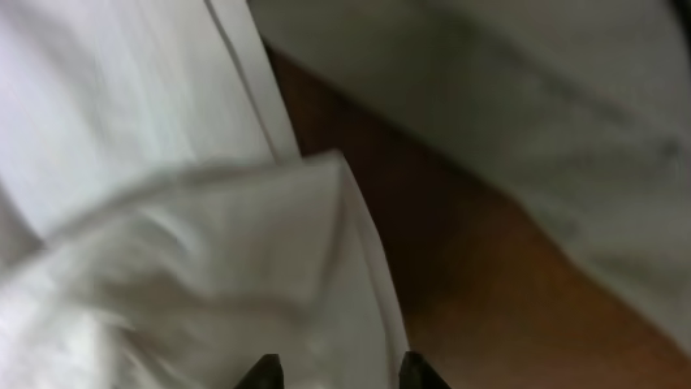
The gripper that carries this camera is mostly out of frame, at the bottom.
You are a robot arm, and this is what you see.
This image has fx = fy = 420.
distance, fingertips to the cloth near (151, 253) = 8.4cm
